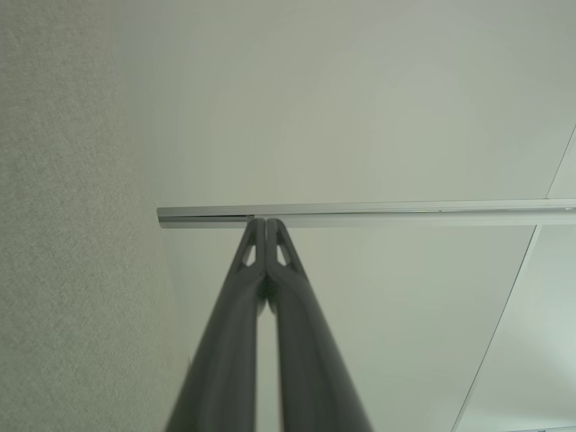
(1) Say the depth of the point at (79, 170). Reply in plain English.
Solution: It's roughly 23.5 centimetres from the lens.
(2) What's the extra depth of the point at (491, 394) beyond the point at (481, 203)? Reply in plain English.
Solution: Roughly 28.4 centimetres farther from the camera.
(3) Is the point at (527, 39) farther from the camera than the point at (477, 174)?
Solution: No
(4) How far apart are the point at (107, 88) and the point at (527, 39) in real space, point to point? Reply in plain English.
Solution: About 78.7 centimetres apart.
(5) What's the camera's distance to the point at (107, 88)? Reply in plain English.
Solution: The depth is 28.6 centimetres.
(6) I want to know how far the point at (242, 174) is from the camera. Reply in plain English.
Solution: It's 71.6 centimetres away.
